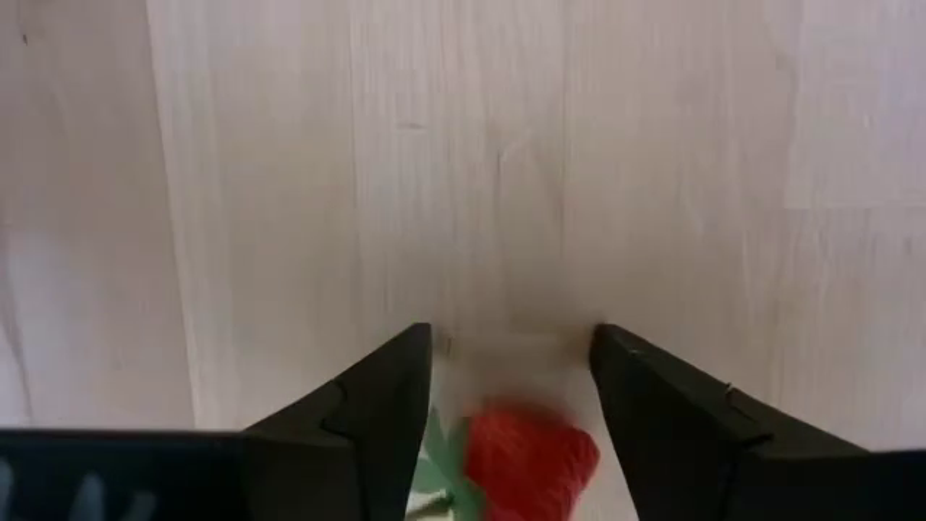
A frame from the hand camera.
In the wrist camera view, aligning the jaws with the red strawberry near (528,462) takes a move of 0.4 cm to the right and 2.1 cm down.
